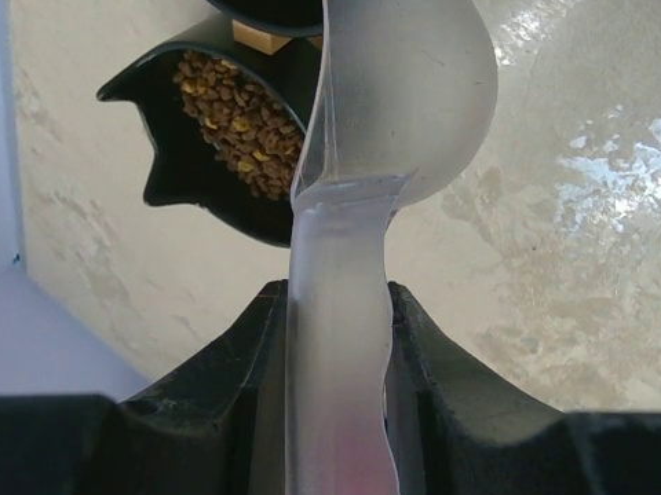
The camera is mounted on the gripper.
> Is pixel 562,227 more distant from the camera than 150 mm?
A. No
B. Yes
B
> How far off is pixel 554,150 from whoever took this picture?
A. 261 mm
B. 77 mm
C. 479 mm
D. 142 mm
A
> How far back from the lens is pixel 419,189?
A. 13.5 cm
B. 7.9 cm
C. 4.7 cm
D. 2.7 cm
A
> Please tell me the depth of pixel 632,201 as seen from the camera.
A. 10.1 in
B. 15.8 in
A
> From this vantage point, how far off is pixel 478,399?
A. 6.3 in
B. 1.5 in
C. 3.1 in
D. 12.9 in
C
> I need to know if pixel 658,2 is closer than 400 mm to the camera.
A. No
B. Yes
B
